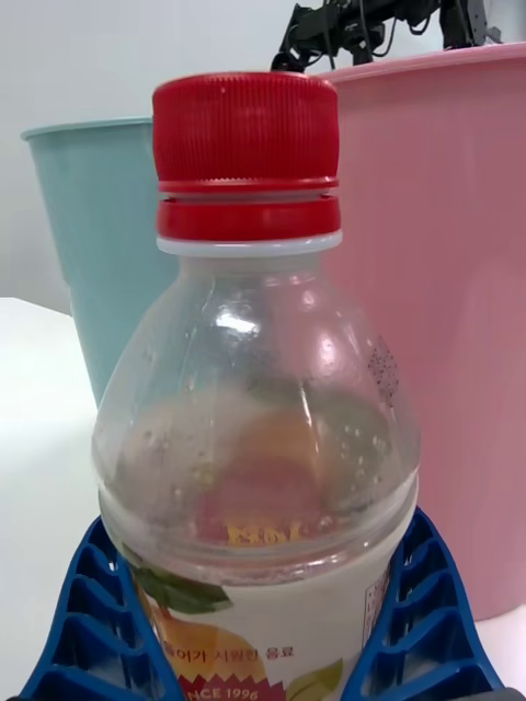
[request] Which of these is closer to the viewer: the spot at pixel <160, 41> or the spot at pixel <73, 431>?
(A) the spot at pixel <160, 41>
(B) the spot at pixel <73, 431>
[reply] B
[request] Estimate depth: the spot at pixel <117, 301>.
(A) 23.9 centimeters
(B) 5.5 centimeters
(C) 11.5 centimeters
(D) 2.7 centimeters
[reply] A
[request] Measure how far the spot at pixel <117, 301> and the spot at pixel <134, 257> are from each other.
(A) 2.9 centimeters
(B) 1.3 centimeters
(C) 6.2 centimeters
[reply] A
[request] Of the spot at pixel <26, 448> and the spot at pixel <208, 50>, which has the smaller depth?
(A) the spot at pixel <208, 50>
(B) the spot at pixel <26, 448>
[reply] B
